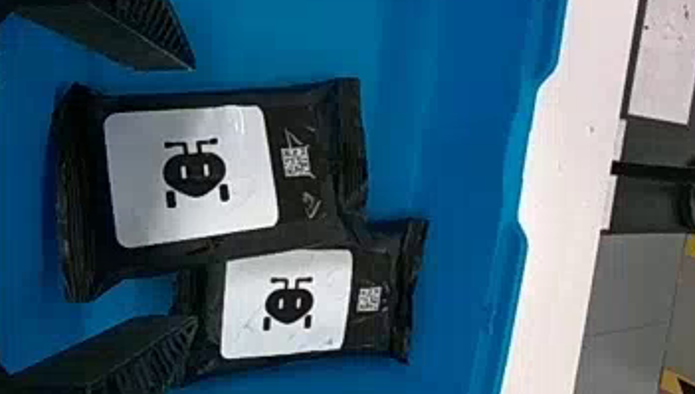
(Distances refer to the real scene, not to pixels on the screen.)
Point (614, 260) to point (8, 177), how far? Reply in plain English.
Around 74.4 inches, point to point.
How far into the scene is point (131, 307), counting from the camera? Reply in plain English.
8.5 inches, roughly.
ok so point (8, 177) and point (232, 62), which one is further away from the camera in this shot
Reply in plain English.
I think point (232, 62).
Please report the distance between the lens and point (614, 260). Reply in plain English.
The depth is 64.4 inches.
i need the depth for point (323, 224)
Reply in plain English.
Close to 8.6 inches.
